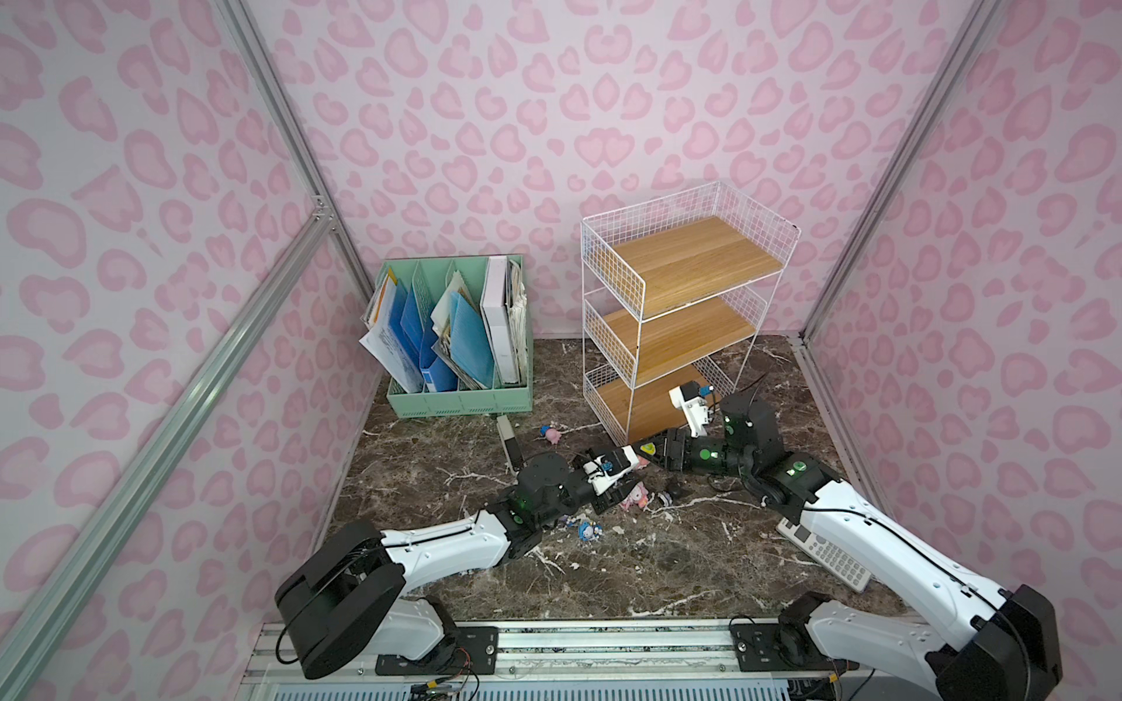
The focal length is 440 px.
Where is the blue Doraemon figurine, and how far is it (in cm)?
(587, 531), 86.0 cm
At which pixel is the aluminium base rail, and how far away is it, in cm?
(470, 649), 74.9 cm
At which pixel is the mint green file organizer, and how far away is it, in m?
(471, 401), 1.031 m
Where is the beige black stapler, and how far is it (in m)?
(508, 439), 0.976 m
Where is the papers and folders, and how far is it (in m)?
(464, 343), 0.957 m
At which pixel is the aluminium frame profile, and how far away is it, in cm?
(212, 382), 63.4 cm
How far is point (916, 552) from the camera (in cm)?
45.7
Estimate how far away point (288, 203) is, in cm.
85.5
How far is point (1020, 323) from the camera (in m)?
0.687
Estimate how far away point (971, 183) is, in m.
0.769
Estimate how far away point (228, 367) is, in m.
0.673
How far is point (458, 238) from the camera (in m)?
1.042
